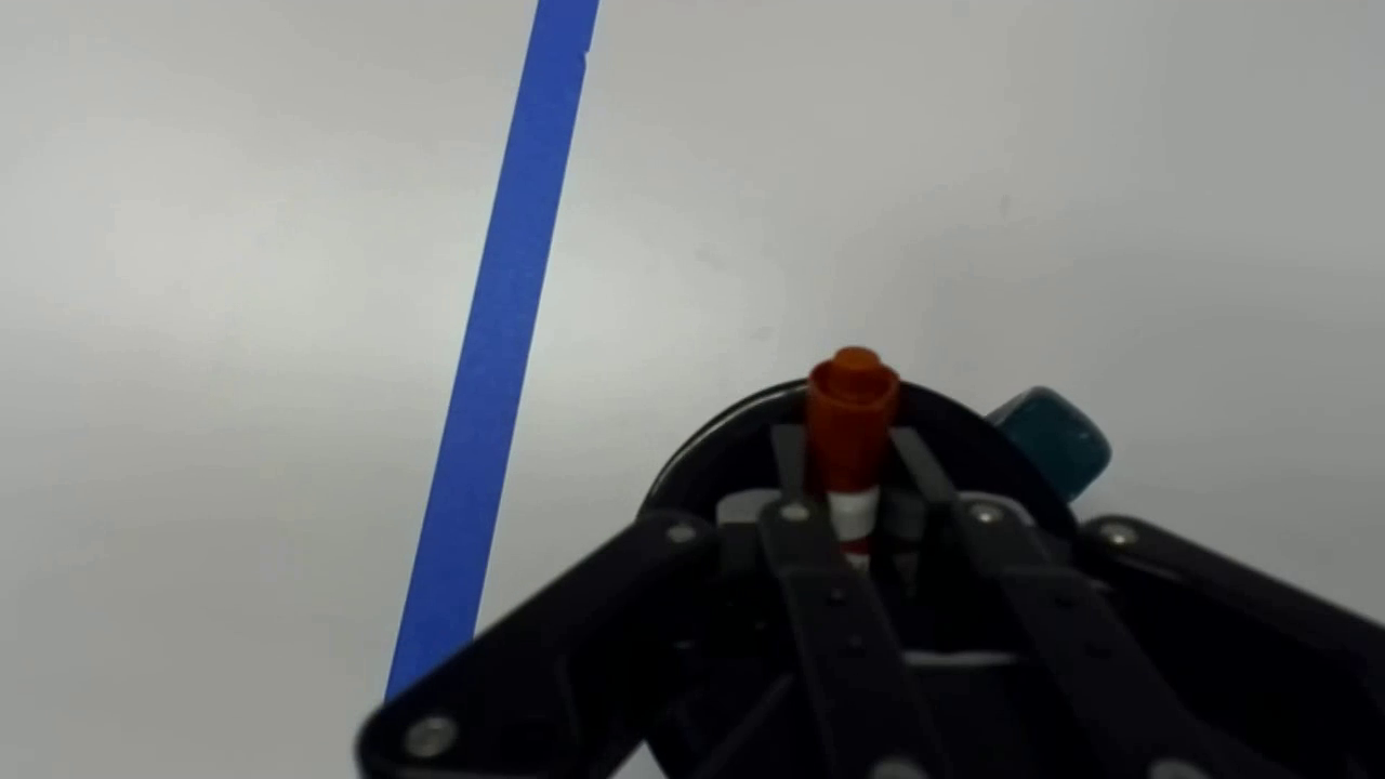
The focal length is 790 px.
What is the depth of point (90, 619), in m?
0.259
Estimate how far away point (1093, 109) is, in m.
0.297
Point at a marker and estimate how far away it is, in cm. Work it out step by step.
Position in the image: (852, 427)
Edges: (806, 445), (882, 460)
Span in the image = sqrt((882 - 806)**2 + (460 - 445)**2) = 77 px
Physical span ~ 1.5 cm
Depth = focal length * physical span / span in the image = 790 * 1.5 / 77 = 15.4 cm
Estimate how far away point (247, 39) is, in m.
0.309
